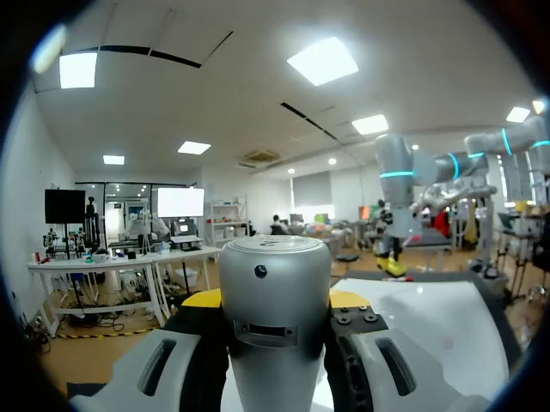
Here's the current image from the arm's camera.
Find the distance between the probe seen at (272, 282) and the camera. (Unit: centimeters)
6.6
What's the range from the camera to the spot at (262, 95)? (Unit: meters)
2.053
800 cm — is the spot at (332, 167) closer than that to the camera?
yes
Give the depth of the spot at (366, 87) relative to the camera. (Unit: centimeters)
178.2
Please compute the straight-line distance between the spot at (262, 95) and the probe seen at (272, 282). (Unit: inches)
100.3
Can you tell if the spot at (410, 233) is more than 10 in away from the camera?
yes
